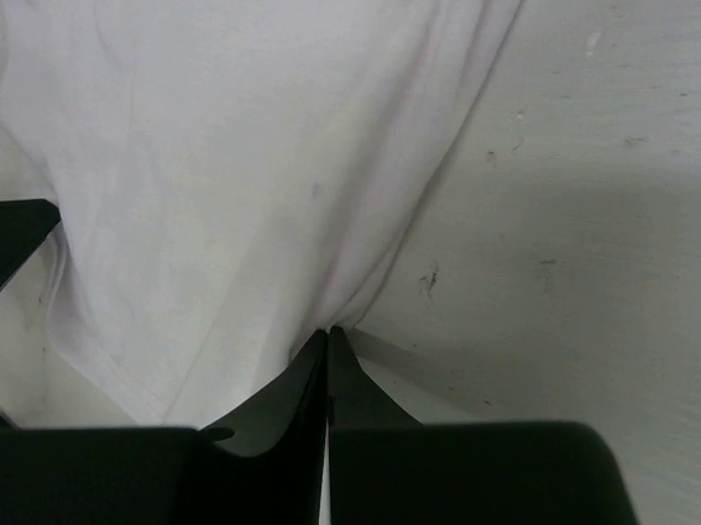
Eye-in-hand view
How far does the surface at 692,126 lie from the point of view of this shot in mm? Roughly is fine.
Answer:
Approximately 90 mm.
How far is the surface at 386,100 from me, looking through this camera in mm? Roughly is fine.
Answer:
Approximately 128 mm.
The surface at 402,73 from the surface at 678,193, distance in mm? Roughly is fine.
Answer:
Approximately 68 mm.
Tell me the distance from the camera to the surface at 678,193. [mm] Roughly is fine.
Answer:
Approximately 93 mm.
